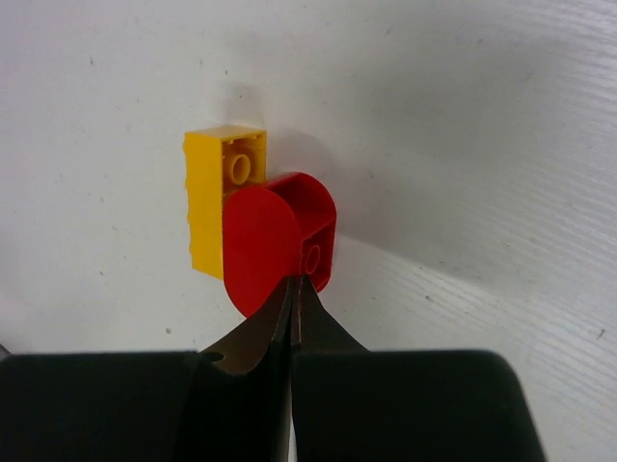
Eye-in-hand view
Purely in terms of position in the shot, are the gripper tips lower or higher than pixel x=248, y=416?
Higher.
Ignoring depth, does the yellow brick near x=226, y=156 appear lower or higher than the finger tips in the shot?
Higher.
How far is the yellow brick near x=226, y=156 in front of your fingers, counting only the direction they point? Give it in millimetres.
Approximately 40 millimetres.
